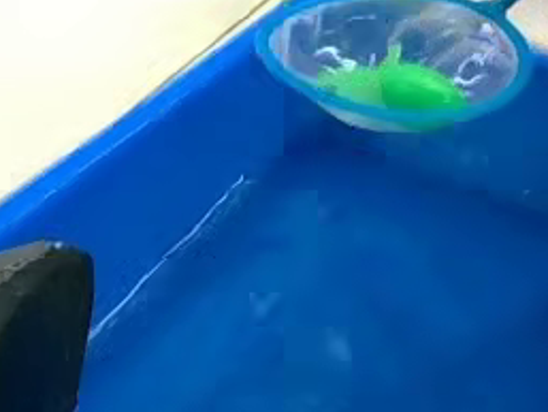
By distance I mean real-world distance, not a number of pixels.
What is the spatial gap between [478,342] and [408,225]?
69 mm

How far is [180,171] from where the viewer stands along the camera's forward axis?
29.4cm

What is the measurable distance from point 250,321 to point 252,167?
0.073 metres

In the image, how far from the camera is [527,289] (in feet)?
1.035

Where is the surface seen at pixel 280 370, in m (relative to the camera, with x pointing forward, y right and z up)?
(0.276, 0.001, -0.054)

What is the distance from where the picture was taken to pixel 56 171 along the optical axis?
24.6cm

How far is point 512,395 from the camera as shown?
26.8 centimetres

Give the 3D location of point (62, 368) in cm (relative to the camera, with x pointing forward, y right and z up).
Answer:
(9.1, -2.3, -1.7)

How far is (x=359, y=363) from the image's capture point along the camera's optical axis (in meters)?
0.279

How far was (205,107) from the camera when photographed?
11.68 inches

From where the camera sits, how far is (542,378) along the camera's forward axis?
0.275m

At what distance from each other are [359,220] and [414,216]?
24 mm

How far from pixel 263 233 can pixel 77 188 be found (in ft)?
0.340

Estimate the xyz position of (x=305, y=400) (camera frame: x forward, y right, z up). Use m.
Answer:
(0.265, 0.009, -0.062)

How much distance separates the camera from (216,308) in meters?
0.299

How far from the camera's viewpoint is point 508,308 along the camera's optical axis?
305mm
